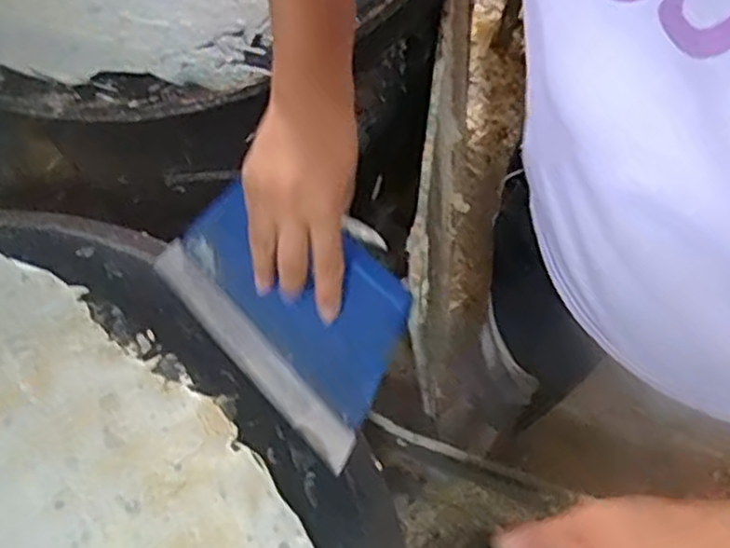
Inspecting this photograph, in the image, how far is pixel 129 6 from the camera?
61.8cm

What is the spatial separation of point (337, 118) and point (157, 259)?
0.611 ft

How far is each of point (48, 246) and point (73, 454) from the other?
0.514 ft

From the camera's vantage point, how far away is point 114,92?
607 millimetres

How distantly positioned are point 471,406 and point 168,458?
80.1cm

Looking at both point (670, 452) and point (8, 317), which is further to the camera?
point (670, 452)

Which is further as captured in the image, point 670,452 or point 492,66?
point 492,66

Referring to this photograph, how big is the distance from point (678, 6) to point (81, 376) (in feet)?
1.438

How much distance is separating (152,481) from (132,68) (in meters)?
0.331

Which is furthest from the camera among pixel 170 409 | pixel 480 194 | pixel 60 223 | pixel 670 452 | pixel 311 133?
pixel 480 194

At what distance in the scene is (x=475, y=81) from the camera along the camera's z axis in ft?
4.678

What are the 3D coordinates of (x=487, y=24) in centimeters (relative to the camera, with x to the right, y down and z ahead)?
(23.6, -48.0, 143.7)

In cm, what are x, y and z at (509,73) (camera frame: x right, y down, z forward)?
(27.8, -38.5, 143.1)

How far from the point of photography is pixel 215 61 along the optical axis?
0.613 metres

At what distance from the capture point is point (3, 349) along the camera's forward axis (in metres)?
0.519

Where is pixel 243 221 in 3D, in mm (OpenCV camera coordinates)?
(-83, -36, 507)

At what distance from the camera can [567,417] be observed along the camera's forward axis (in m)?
1.223

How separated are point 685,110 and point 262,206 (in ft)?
0.852

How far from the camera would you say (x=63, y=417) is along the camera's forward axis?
50.4cm

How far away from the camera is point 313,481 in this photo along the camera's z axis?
19.44 inches

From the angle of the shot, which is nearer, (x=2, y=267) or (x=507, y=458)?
(x=2, y=267)

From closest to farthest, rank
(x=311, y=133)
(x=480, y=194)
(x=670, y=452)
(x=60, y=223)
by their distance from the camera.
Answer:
(x=311, y=133) → (x=60, y=223) → (x=670, y=452) → (x=480, y=194)

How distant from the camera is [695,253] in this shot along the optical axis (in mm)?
286
